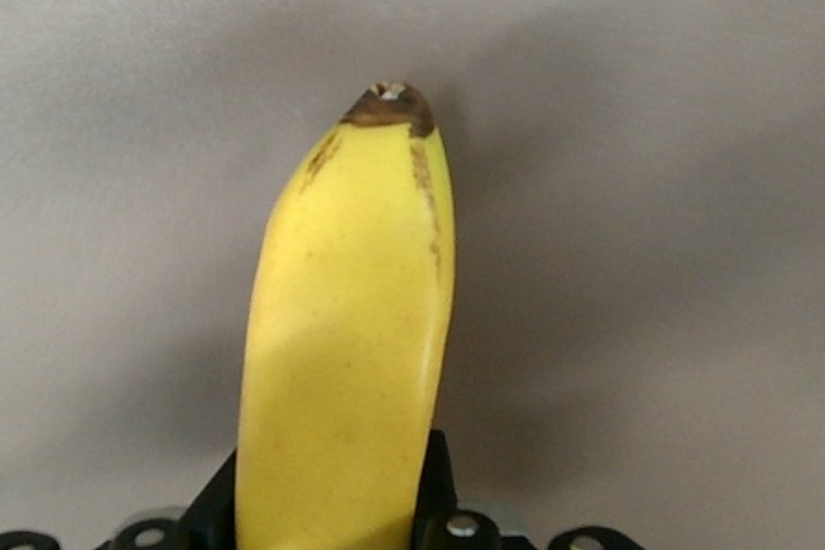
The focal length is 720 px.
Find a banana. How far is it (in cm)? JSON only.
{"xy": [351, 298], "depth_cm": 11.2}
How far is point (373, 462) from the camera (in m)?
0.113
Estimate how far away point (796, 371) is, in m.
0.170
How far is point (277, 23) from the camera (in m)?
0.146
